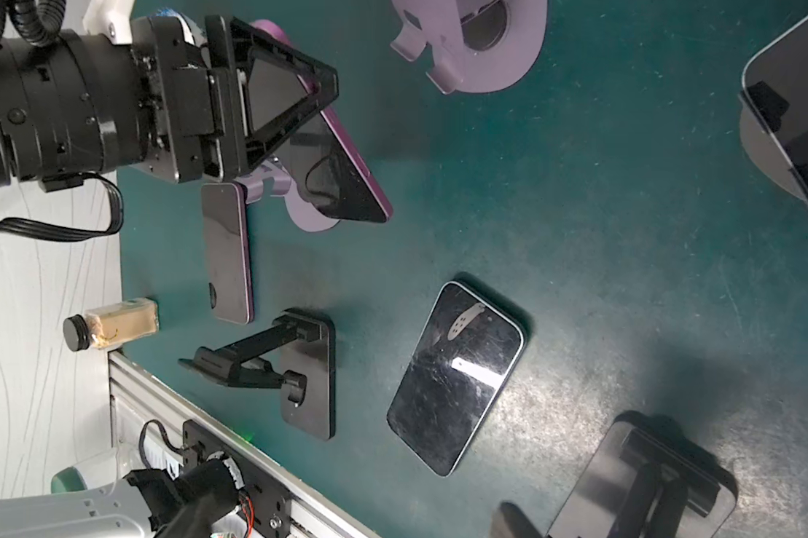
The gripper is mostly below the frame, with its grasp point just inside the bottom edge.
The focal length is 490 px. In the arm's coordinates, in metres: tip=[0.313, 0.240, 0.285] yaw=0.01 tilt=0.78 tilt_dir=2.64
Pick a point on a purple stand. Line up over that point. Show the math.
Purple stand: pixel (478, 14)
Where the gripper would land: (638, 304)
Offset right in the image: about -0.103 m
Offset up in the image: about 0.176 m
Image right, in the arm's axes = (cos(yaw), sin(yaw)) = (cos(0.01), sin(0.01)) = (1.000, 0.010)
Image up, in the arm's axes = (-sin(yaw), cos(yaw)) = (-0.010, 1.000)
Move = offset right * image right + offset up * image up = -0.103 * (1.000, 0.010) + 0.176 * (-0.010, 1.000) = (-0.105, 0.175) m
New position = tip + move = (0.313, 0.240) + (-0.105, 0.175) = (0.208, 0.415) m
Distance to move = sqrt((-0.105)^2 + 0.175^2) = 0.204 m
Lined up before moving (within 0.02 m)? 0.204 >= 0.02, so no
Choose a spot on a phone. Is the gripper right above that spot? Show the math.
Phone: pixel (468, 351)
Where the gripper would land: (638, 304)
Offset right in the image: about -0.107 m
Offset up in the image: about -0.048 m
Image right, in the arm's axes = (cos(yaw), sin(yaw)) = (cos(0.01), sin(0.01)) = (1.000, 0.010)
Image up, in the arm's axes = (-sin(yaw), cos(yaw)) = (-0.010, 1.000)
Move = offset right * image right + offset up * image up = -0.107 * (1.000, 0.010) + (-0.048) * (-0.010, 1.000) = (-0.107, -0.049) m
New position = tip + move = (0.313, 0.240) + (-0.107, -0.049) = (0.206, 0.191) m
Distance to move = sqrt((-0.107)^2 + (-0.049)^2) = 0.118 m
Lined up (within 0.02 m)? 0.118 >= 0.02, so no
